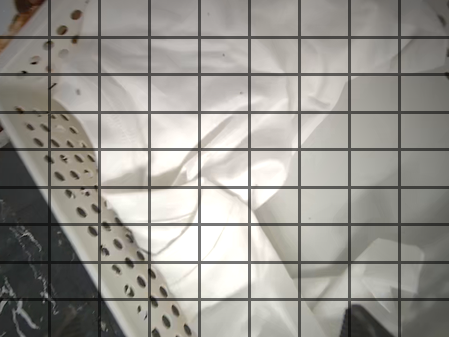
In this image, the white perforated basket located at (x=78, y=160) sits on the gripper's left.
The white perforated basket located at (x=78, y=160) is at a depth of 25 cm.
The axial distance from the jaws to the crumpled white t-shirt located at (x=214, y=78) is 15 cm.
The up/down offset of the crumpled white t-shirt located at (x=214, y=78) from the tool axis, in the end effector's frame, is 3 cm up.
